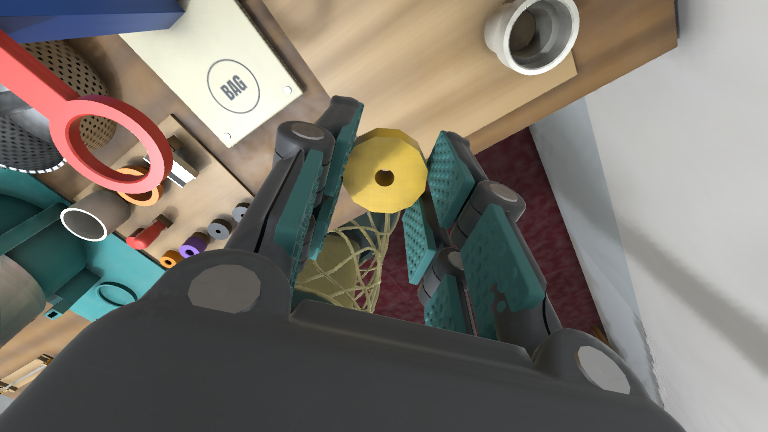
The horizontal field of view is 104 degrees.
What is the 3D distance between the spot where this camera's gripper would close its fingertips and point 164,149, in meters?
0.149

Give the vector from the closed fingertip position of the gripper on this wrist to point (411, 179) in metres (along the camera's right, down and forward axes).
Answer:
(0.012, -0.003, 0.005)

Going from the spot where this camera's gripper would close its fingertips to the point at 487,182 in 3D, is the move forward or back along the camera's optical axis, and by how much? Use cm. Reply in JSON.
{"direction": "back", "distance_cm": 3.2}

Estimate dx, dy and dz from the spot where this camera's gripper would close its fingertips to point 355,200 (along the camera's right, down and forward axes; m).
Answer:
(-0.013, 0.006, 0.012)

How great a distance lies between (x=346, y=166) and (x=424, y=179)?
0.034 meters

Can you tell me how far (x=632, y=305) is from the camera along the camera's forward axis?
1.005m

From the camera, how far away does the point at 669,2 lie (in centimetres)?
28.7

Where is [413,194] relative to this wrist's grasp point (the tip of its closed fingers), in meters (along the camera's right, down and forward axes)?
(0.013, 0.003, 0.009)

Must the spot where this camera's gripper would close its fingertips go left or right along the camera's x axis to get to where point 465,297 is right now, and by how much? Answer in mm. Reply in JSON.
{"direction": "right", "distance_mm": 26}

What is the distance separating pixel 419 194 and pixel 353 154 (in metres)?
0.035

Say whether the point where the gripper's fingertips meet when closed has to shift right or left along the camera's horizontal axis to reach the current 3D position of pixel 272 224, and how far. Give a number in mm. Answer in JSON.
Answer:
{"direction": "left", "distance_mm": 20}

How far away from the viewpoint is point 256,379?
1.15 inches

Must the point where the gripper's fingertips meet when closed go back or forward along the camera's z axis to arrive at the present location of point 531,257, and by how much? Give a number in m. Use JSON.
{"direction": "back", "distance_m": 0.059}

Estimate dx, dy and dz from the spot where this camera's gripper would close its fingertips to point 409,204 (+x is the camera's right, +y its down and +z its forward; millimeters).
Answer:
(12, 7, 12)

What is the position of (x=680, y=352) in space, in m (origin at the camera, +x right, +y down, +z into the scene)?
(0.755, 0.348, 0.774)

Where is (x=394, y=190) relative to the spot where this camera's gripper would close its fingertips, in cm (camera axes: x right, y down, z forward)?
(0.4, 0.1, 0.8)

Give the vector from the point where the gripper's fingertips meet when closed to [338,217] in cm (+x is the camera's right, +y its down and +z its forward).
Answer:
(-6.5, 1.5, 30.6)

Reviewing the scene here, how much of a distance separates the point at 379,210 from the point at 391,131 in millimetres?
37

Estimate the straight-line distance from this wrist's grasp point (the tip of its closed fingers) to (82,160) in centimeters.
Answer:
19.5

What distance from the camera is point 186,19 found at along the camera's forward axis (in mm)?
293
